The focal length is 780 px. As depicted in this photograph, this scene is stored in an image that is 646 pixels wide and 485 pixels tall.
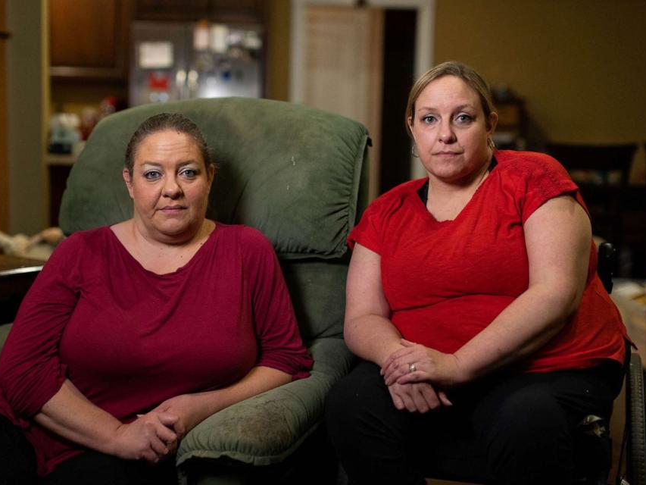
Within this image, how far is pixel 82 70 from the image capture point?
6094mm

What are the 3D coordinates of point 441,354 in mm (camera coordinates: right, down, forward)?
(219, 206, 1435)

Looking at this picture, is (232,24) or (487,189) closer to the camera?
(487,189)

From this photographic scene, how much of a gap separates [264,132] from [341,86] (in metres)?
5.30

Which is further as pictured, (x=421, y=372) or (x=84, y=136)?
(x=84, y=136)

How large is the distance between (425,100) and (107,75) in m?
5.03

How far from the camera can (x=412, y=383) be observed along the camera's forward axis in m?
1.41

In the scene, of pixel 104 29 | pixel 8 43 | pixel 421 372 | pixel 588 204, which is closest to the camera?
pixel 421 372

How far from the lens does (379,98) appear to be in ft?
23.6

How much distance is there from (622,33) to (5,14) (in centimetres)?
542

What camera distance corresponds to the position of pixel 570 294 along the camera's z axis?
143 centimetres

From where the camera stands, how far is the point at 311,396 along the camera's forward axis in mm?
1518

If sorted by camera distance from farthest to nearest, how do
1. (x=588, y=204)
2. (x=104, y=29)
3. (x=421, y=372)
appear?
(x=104, y=29), (x=588, y=204), (x=421, y=372)

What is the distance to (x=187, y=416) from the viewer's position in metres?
1.40

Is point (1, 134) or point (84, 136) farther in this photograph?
point (84, 136)

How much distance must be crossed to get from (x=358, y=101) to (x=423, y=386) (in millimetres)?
5926

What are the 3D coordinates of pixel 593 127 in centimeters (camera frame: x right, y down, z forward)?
(239, -101, 690)

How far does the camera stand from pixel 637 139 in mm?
6898

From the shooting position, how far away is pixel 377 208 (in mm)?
1675

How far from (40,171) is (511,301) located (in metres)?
2.57

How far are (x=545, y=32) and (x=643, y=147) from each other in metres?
1.33

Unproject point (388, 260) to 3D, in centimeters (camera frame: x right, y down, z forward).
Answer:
(13, 4, 160)

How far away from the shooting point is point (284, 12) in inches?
262
